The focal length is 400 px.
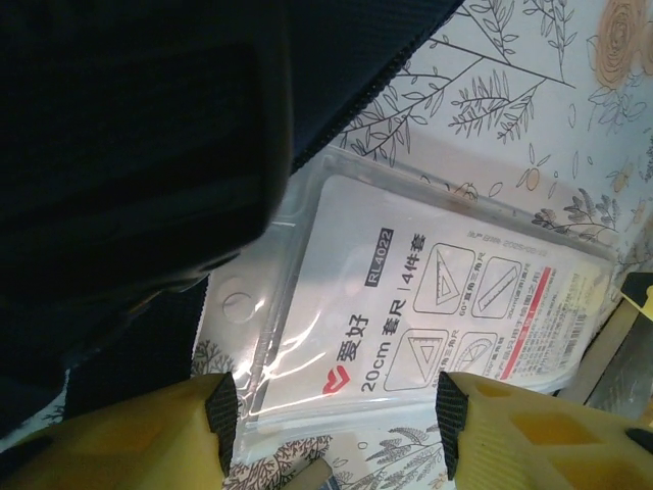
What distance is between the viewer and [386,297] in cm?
12.3

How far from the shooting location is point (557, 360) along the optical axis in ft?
0.689

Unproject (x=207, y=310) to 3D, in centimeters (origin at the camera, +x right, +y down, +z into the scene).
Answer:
(-3.0, 1.6, 9.6)

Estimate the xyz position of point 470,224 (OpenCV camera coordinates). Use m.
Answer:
(0.052, -0.008, 0.145)

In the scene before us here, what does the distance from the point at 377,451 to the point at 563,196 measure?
14.0cm

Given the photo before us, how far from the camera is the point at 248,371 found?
10.7 cm

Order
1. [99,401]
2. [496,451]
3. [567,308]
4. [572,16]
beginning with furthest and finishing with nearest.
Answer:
[567,308]
[572,16]
[99,401]
[496,451]

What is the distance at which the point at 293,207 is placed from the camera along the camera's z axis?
102 mm

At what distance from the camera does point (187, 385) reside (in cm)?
8.3

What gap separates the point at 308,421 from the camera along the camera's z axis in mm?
120

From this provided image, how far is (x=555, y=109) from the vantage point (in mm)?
159

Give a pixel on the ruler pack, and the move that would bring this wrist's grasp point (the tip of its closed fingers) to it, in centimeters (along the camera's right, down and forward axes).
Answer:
(439, 296), offset (3.6, -1.7, 4.4)

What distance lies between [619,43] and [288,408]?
0.669ft

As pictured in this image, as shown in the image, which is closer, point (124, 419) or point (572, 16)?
point (124, 419)

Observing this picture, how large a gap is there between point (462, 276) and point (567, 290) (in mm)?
89

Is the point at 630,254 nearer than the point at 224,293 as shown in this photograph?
No

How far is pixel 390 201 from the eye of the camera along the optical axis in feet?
0.397

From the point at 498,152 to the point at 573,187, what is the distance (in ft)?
0.221
